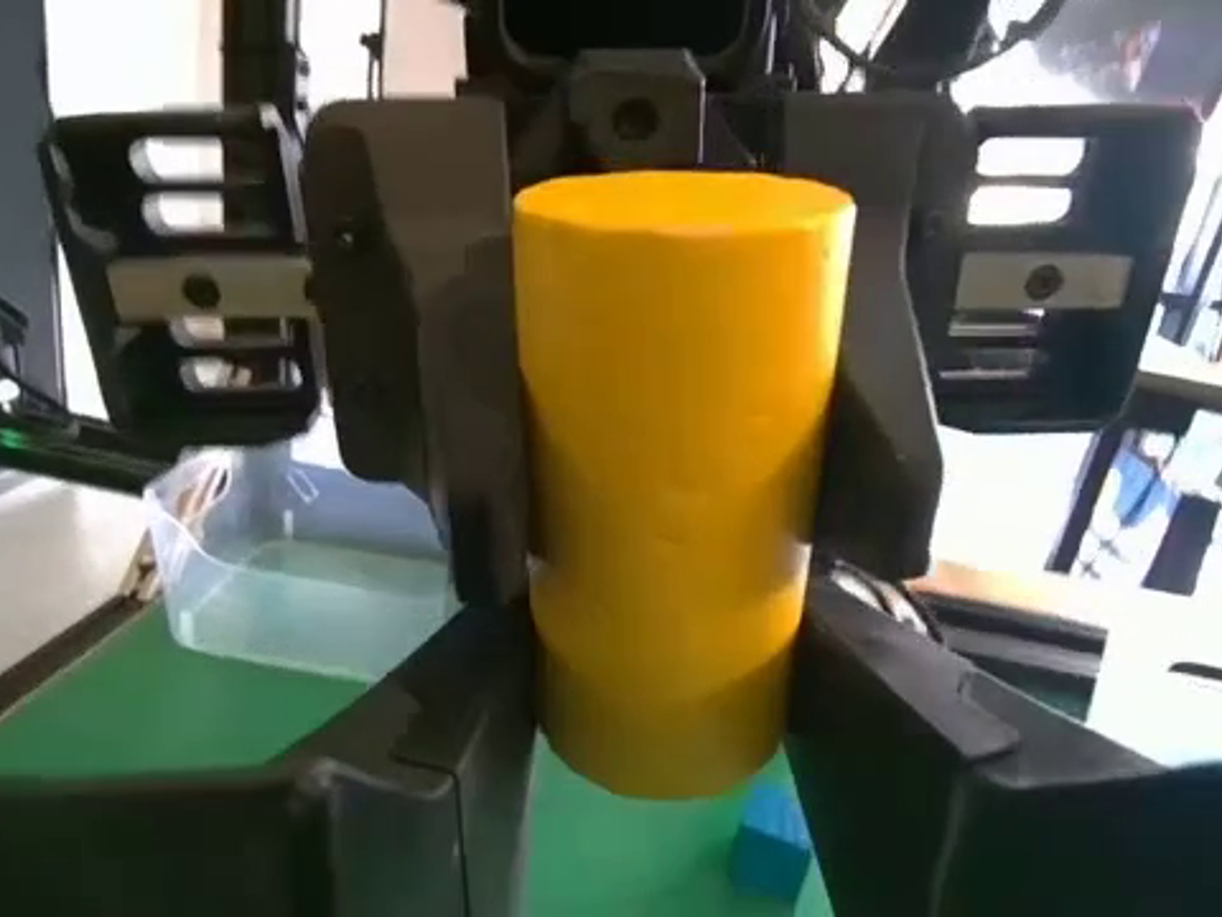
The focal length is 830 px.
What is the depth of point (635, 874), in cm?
33.3
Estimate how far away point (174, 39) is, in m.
2.522
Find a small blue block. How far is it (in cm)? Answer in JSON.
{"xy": [770, 854], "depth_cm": 32.5}
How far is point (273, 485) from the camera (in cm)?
52.4
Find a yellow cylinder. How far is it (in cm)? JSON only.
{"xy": [681, 266], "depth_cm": 6.4}
